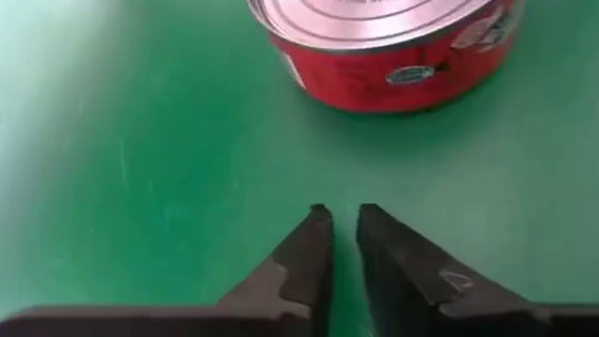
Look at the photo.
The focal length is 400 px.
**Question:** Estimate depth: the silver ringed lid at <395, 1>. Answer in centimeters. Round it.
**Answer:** About 10 cm.

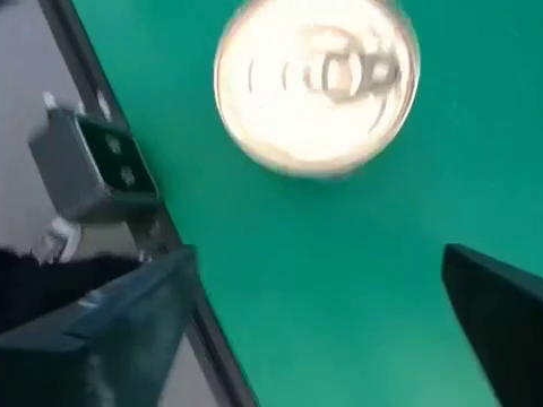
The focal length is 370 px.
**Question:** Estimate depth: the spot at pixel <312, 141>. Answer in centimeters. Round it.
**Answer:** About 16 cm.

